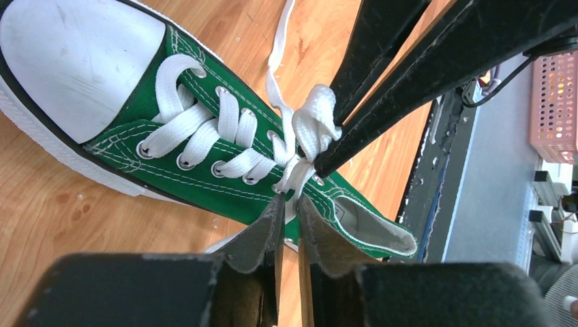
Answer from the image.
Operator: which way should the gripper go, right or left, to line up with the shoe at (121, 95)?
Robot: left
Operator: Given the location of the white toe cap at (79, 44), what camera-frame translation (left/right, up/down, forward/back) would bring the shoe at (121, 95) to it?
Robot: 0.5 inches to the left, 0.7 inches up, 0.4 inches back
